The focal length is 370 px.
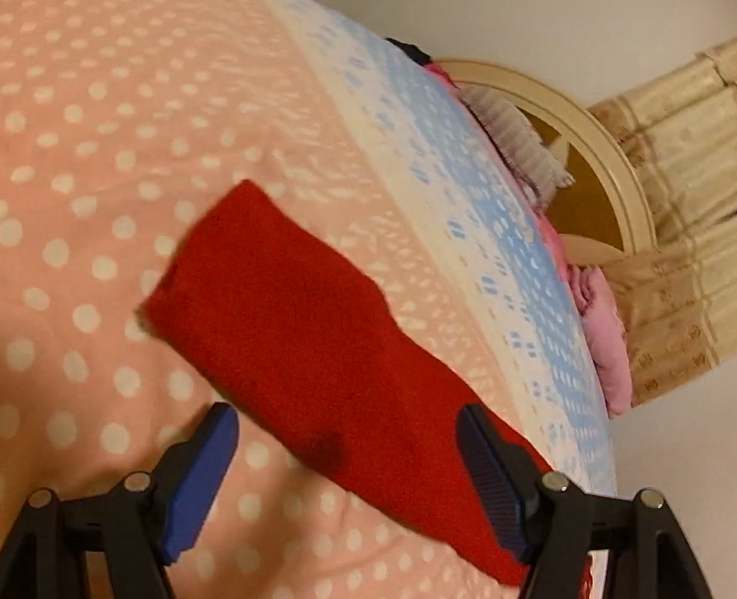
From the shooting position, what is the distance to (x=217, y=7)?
0.20 metres

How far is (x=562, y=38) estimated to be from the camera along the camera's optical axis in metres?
1.28

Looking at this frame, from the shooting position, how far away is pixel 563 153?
146.8 cm

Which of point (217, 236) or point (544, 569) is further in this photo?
point (217, 236)

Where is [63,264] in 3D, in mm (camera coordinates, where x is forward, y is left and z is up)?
(76, 85, 11)

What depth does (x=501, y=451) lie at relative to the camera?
84 mm

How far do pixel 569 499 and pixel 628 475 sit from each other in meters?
2.54

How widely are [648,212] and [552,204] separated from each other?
513 mm

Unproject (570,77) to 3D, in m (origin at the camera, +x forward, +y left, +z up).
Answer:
(1.349, -0.998, 1.079)

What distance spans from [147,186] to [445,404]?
0.590ft

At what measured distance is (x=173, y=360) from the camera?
95 millimetres

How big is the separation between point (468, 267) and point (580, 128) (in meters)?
1.59

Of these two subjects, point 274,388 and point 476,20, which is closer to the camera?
point 274,388

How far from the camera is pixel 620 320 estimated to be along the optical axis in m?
1.49

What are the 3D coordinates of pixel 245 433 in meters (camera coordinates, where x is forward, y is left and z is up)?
(0.105, 0.038, -0.042)

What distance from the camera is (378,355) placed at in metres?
0.16

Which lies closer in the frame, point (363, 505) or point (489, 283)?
point (363, 505)

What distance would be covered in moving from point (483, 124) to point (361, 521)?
1.49 metres

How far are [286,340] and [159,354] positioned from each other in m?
0.05

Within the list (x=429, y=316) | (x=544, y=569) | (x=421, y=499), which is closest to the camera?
(x=544, y=569)

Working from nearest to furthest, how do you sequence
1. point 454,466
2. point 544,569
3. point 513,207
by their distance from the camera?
point 544,569 → point 454,466 → point 513,207

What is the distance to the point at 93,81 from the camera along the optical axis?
0.10 meters

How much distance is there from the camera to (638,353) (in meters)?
1.54
